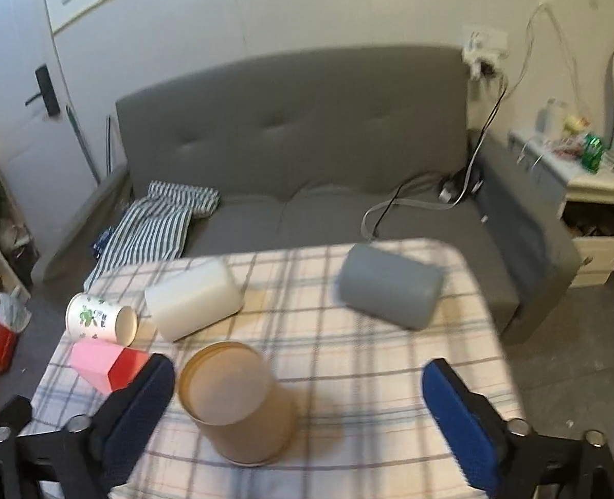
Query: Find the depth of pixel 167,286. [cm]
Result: 32.8 centimeters
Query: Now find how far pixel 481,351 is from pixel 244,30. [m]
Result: 1.031 meters
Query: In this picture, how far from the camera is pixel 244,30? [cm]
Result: 81.3 centimeters
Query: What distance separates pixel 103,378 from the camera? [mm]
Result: 250 millimeters
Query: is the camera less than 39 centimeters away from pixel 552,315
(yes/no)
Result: No
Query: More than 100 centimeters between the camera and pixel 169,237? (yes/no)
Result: No
